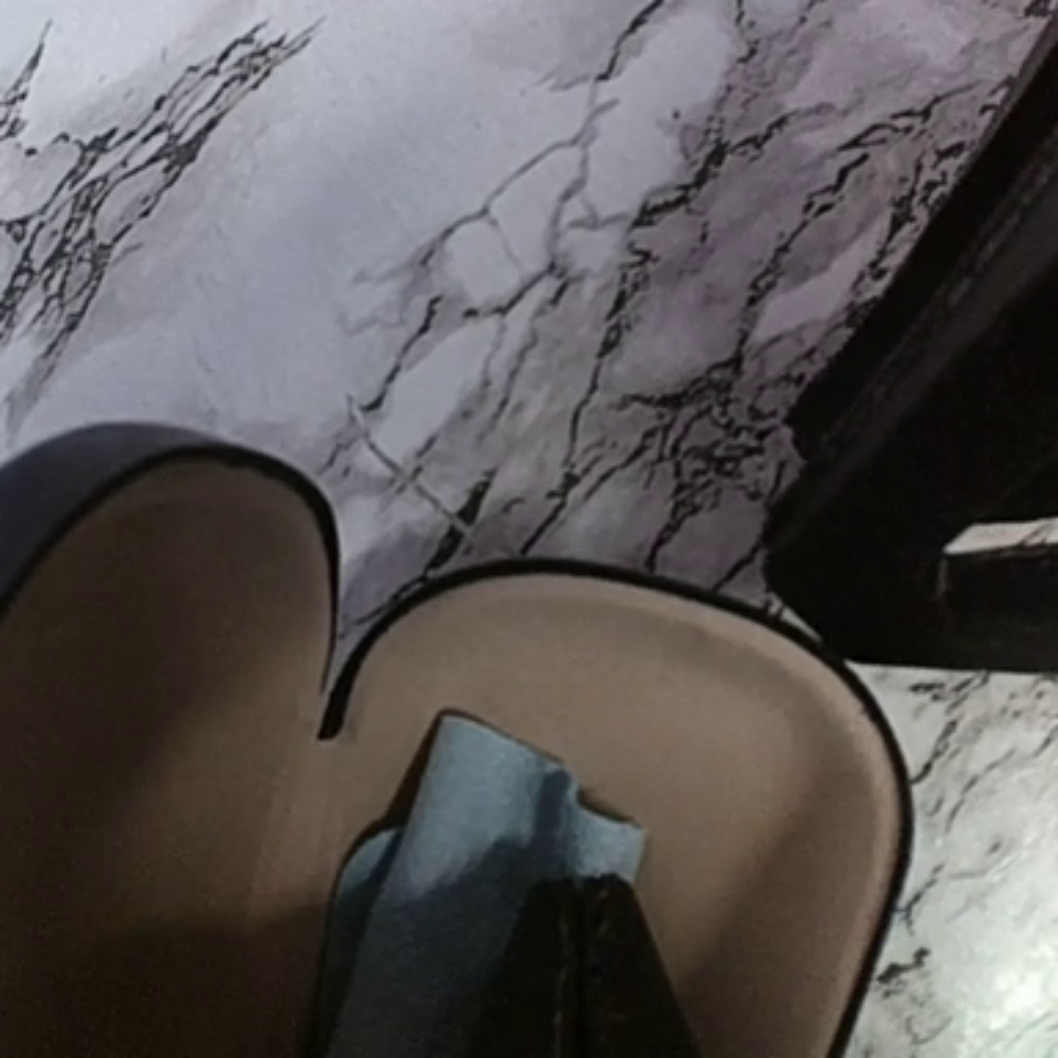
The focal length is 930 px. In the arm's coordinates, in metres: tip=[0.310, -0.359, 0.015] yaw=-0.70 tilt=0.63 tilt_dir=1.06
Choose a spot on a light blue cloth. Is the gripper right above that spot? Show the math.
Light blue cloth: pixel (431, 896)
Where the gripper would land: (590, 903)
Gap right in the picture ≈ -0.014 m
Gap up in the picture ≈ 0.005 m
Picture right, in the arm's axes = (cos(yaw), sin(yaw)) = (cos(-0.70), sin(-0.70)) = (0.765, -0.644)
Picture up, in the arm's axes = (-sin(yaw), cos(yaw)) = (0.644, 0.765)
Move = gap right × picture right + gap up × picture up = -0.014 × (0.765, -0.644) + 0.005 × (0.644, 0.765) = (-0.007, 0.013) m
New position = tip + move = (0.310, -0.359) + (-0.007, 0.013) = (0.303, -0.346) m
Distance to move = √((-0.007)² + 0.013²) = 0.015 m
Lined up (within 0.02 m)? 0.015 < 0.02, so yes
